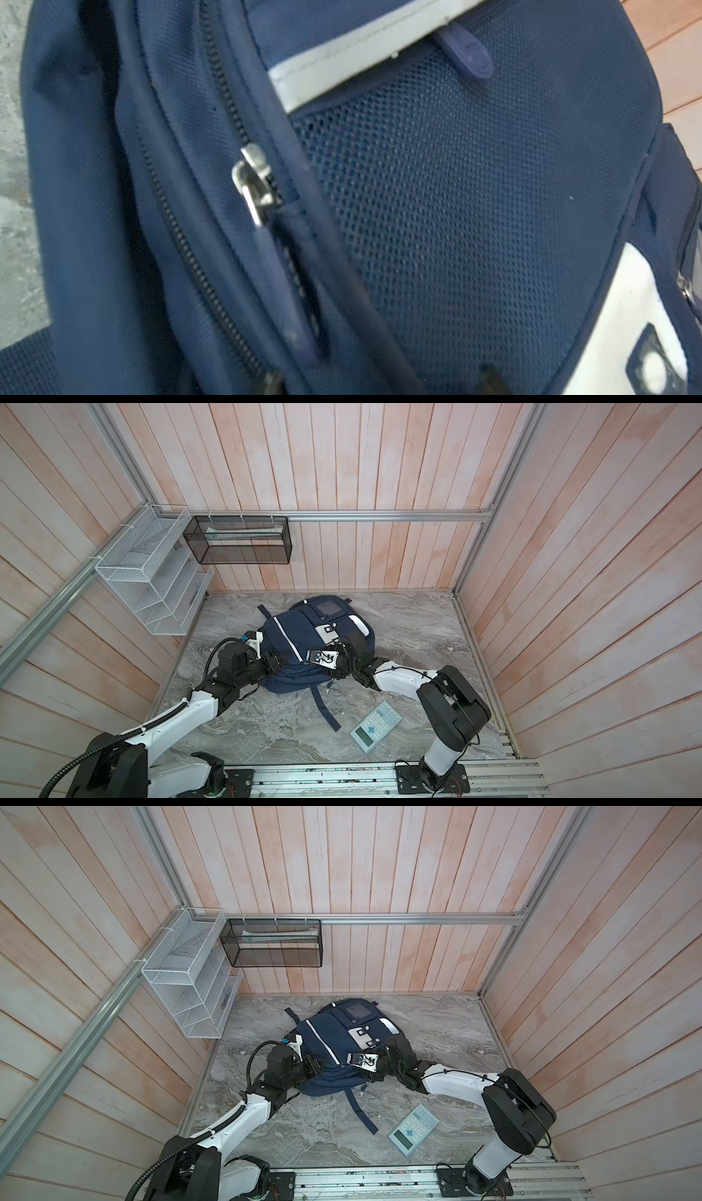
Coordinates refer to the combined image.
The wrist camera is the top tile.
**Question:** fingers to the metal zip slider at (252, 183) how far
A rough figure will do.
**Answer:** approx 52 mm

